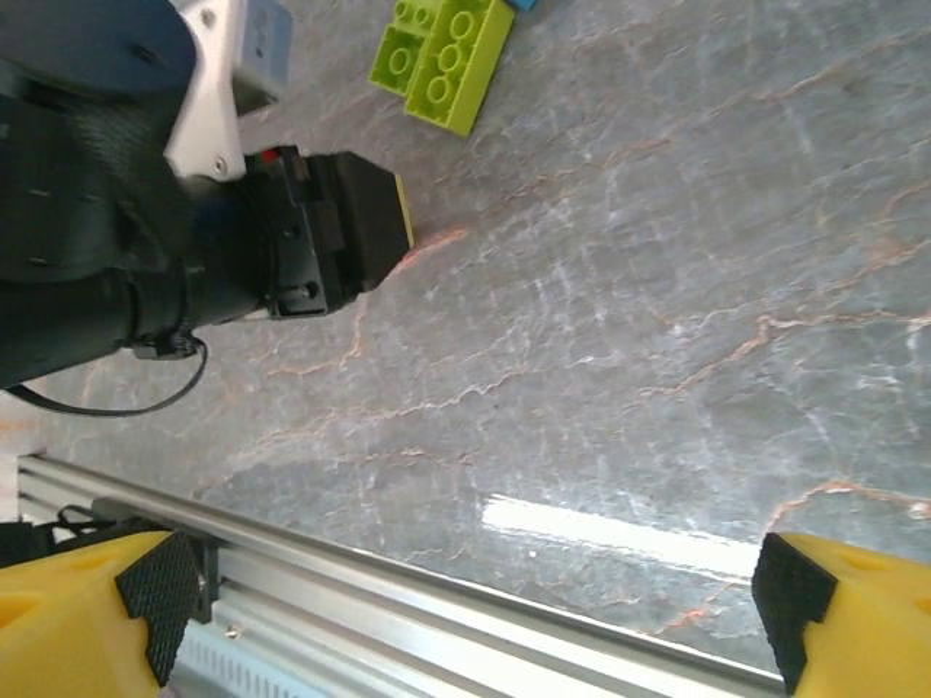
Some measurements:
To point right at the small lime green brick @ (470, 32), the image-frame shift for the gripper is up.
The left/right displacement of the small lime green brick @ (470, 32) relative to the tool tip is 1 mm left.
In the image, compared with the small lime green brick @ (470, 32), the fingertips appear lower.
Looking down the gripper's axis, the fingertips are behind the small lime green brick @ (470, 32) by 245 mm.
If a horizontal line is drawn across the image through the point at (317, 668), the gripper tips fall above it.
